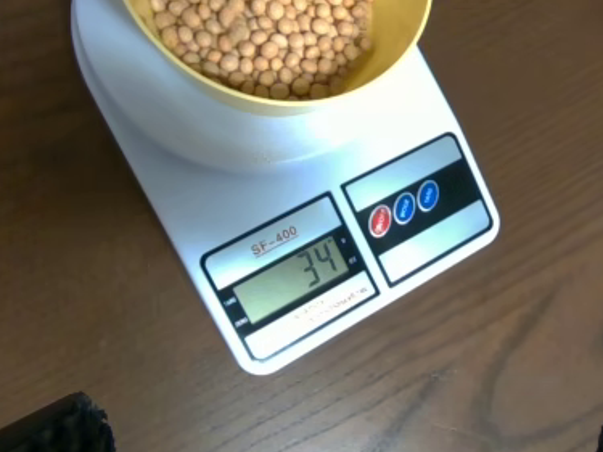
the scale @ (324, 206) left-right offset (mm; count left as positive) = 16
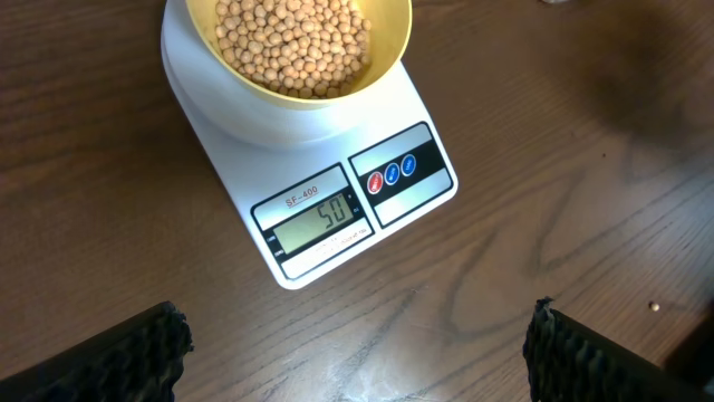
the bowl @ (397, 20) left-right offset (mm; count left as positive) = -22
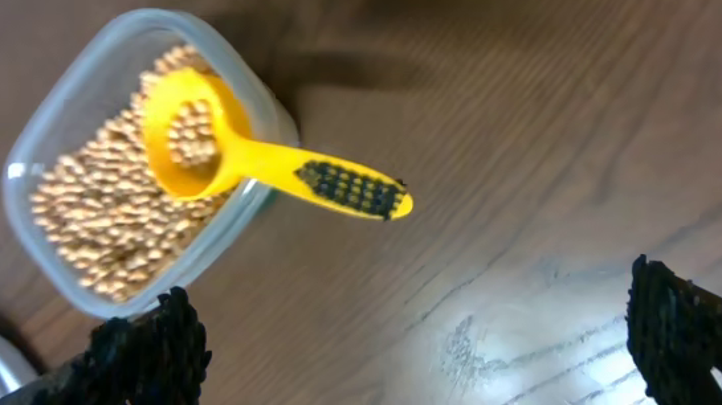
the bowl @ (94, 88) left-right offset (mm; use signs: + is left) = 164
